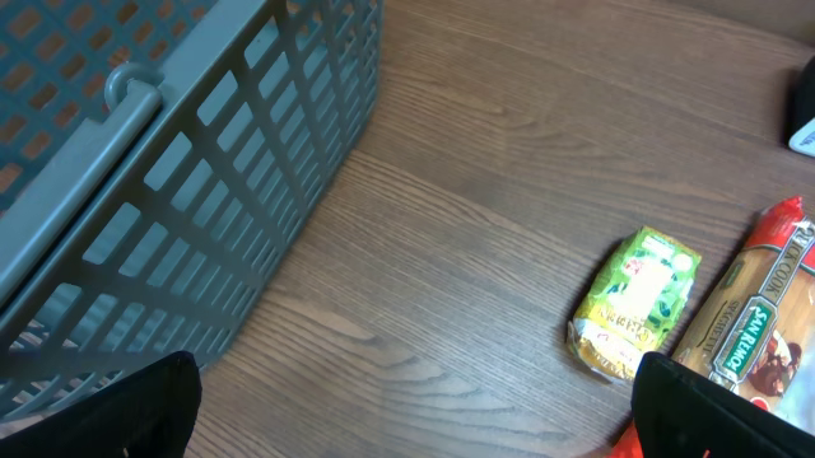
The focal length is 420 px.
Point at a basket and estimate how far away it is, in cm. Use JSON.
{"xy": [150, 224], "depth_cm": 18.8}
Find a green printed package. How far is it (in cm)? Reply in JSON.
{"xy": [624, 322], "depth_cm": 34.4}
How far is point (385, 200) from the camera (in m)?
0.425
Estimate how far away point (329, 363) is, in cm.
36.9
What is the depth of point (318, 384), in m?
0.363
